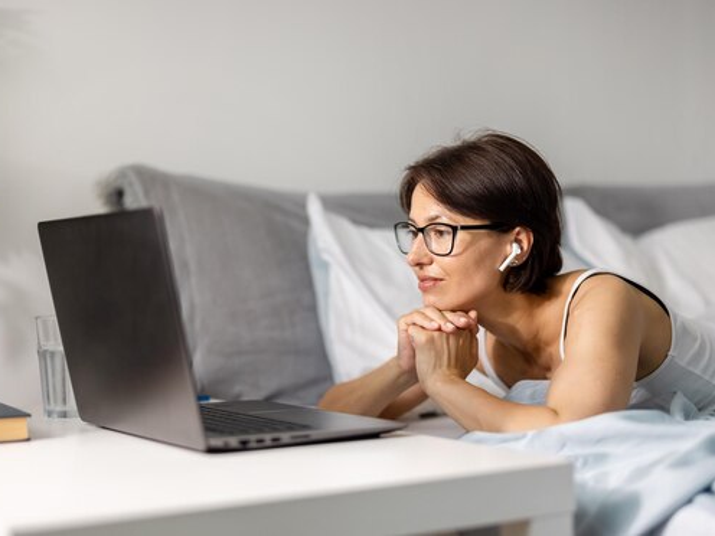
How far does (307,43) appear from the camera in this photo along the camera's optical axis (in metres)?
2.63

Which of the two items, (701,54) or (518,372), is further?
(701,54)

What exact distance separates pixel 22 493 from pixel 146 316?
247mm

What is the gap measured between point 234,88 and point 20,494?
60.9 inches

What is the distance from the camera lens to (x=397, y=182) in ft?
9.05

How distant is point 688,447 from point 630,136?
1.86 meters

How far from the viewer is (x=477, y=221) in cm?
178

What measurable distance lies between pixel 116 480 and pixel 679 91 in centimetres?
239

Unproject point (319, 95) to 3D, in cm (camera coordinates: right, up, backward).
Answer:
(-8, 38, -265)

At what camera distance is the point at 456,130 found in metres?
2.83

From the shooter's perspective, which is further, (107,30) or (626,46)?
(626,46)

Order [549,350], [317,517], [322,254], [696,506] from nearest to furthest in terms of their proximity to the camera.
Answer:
[317,517], [696,506], [549,350], [322,254]

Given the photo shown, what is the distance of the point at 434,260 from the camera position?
180cm

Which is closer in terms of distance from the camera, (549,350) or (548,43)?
(549,350)

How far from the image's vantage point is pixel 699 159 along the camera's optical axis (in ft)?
10.5

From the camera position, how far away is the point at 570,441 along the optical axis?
4.67ft

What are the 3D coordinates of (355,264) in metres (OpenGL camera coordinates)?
(0.00, 0.01, -2.31)

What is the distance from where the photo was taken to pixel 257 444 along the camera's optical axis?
1.31 m

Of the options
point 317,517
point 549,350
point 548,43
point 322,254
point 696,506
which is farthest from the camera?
point 548,43

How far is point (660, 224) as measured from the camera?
9.33ft

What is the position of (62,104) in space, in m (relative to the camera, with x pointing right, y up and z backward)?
(-0.58, 0.32, -2.33)

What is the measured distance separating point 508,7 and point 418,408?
1178 mm

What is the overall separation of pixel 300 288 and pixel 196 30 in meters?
0.60
